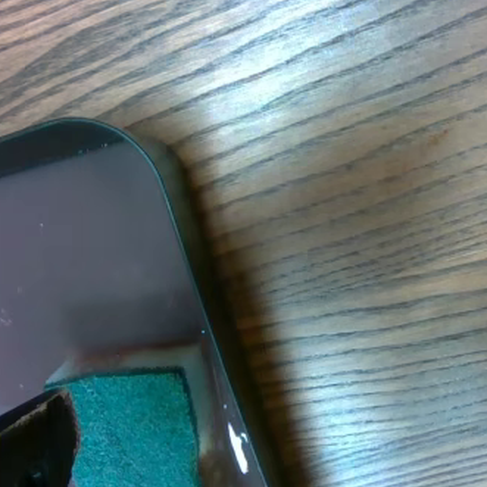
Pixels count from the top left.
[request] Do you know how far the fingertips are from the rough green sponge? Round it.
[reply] 11 cm
